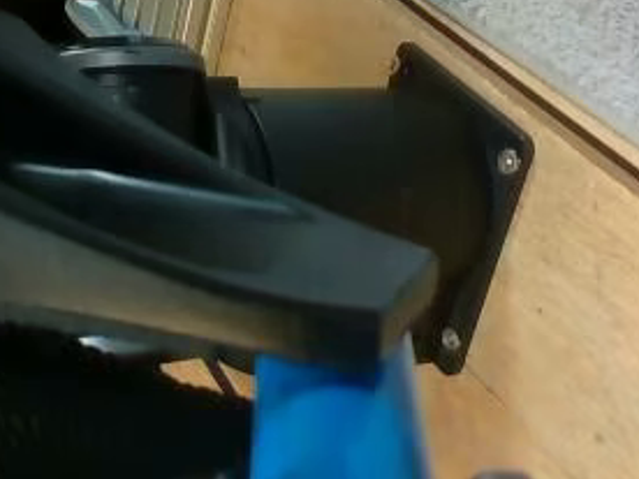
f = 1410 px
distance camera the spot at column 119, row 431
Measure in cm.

About 16.9 cm

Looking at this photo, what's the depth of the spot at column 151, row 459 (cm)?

About 16.5 cm

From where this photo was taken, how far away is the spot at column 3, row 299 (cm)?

About 14.6 cm

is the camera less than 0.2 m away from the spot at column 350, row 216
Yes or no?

No

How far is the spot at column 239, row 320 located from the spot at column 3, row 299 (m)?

About 0.025 m

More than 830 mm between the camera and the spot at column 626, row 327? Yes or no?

No

